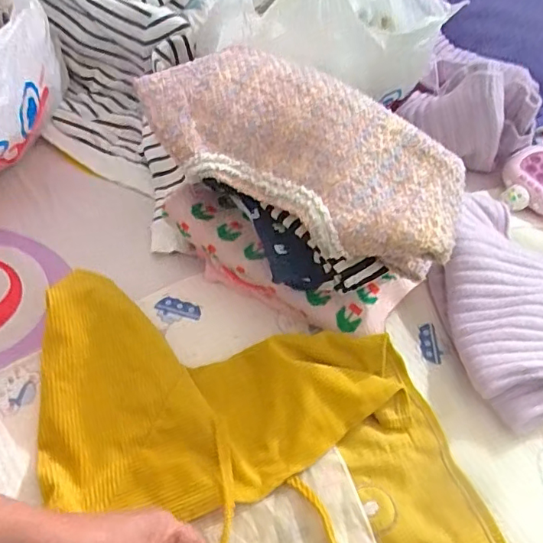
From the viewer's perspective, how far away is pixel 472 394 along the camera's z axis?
1.784 feet

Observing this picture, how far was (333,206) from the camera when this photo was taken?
451 mm

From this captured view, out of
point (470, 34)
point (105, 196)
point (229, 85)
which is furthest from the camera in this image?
point (470, 34)

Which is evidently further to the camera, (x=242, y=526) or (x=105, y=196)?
(x=105, y=196)

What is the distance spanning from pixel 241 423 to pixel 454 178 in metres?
0.295

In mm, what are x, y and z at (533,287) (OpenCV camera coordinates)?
(275, 17, 561)

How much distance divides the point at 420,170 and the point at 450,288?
0.161 meters

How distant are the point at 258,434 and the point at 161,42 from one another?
1.656ft

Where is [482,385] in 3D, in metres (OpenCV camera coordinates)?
(0.202, 0.109, 0.510)

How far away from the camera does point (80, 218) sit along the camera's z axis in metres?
0.676

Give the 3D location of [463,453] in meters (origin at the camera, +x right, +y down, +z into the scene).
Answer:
(0.182, 0.172, 0.504)

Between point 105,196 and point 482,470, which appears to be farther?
point 105,196

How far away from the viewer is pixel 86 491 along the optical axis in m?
0.460

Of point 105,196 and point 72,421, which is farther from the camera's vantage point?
point 105,196

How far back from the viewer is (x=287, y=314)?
1.986ft

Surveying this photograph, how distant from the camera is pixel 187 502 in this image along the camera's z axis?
45.3cm

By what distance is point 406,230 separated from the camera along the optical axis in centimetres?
43.3

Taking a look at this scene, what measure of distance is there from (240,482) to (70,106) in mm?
586

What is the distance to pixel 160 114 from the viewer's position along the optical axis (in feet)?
1.655

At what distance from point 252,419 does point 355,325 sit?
13.7 centimetres

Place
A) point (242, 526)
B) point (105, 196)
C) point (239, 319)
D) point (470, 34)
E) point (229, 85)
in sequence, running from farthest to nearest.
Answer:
1. point (470, 34)
2. point (105, 196)
3. point (239, 319)
4. point (229, 85)
5. point (242, 526)

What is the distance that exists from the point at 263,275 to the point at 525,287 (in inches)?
10.86

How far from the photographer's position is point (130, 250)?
0.636m
